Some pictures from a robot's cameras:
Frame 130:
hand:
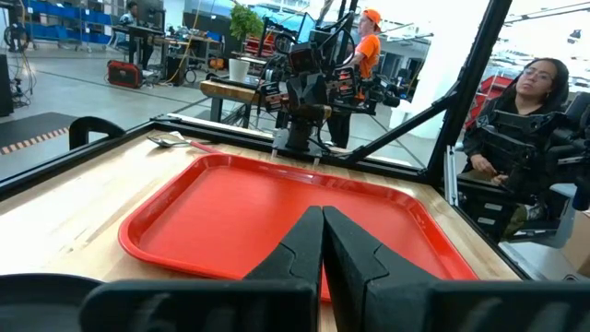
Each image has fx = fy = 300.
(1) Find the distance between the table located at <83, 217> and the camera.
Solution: Approximately 15.0 in.
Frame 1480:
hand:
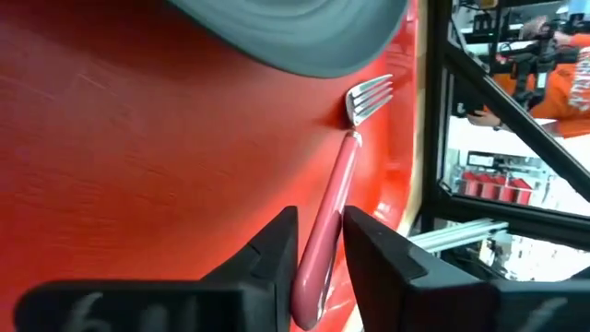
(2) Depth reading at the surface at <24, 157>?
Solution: Around 2.6 in.
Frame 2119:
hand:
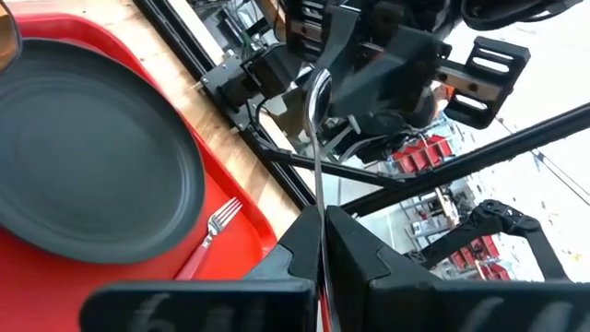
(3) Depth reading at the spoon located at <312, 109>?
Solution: Its depth is about 6.4 in.
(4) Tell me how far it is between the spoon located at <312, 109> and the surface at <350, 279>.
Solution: About 4.3 in.
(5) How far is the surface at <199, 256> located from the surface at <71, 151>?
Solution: About 7.4 in apart.
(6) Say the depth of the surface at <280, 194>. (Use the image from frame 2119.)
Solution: The depth is 25.9 in.
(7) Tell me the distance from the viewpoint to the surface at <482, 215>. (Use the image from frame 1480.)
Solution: It's about 16.5 in away.
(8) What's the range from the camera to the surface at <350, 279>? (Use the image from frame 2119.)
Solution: 2.8 in, roughly.
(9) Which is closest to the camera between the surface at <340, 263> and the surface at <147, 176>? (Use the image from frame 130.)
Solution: The nearer one is the surface at <340, 263>.
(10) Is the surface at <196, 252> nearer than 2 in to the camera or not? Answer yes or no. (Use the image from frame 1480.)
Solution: no
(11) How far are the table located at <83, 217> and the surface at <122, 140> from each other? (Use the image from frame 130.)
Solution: It's about 11.0 in.
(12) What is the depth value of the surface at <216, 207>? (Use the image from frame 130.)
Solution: About 18.3 in from the camera.
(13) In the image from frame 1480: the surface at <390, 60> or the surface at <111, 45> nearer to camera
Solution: The surface at <111, 45>, by the look of it.
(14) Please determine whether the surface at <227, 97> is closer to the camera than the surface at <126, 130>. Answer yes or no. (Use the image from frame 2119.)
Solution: no
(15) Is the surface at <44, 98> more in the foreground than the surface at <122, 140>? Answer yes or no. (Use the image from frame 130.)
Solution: no
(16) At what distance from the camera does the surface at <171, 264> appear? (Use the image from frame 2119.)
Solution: It's roughly 13.9 in from the lens.
